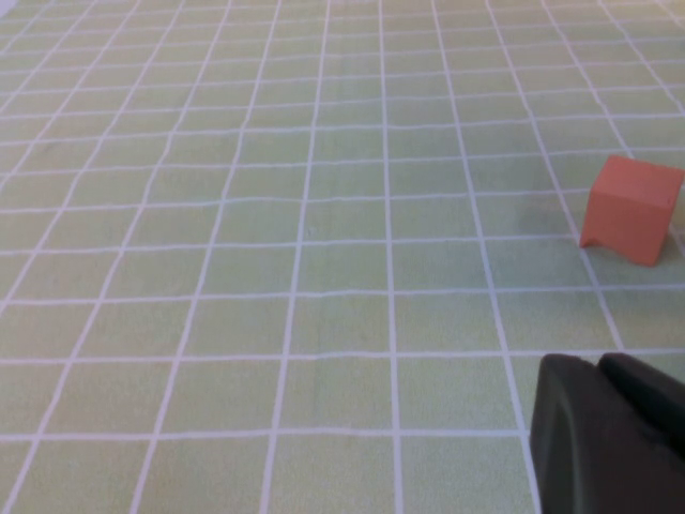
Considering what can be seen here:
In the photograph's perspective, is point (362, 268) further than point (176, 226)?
No

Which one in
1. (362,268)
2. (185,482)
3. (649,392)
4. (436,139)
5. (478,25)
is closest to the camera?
(649,392)

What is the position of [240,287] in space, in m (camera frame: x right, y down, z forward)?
(-0.051, 0.011, 0.336)

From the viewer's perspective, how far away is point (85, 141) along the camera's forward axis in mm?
467

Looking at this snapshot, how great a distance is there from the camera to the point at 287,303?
325 millimetres

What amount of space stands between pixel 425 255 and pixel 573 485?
278 mm

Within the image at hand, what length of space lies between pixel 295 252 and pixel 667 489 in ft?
0.966

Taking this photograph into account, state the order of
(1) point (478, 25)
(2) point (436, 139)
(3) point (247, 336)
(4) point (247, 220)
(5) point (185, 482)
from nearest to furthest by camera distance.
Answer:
(5) point (185, 482) → (3) point (247, 336) → (4) point (247, 220) → (2) point (436, 139) → (1) point (478, 25)

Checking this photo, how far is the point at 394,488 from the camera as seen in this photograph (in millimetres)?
245

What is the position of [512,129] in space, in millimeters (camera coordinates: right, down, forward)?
(116, -91, 432)

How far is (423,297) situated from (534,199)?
10.2 cm

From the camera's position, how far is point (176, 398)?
28.5cm

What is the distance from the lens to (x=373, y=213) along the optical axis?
14.74 inches

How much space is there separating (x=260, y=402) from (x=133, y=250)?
13.8cm

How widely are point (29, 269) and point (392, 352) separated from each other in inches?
8.30

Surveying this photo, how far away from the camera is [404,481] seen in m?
0.247

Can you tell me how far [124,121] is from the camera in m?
0.487

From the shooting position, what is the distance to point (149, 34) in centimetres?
61.7

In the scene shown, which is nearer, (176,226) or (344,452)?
(344,452)

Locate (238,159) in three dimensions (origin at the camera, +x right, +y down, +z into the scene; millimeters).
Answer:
(-67, -72, 433)

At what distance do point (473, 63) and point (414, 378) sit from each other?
12.53 inches

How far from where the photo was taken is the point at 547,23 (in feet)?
1.829

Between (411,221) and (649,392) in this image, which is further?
(411,221)
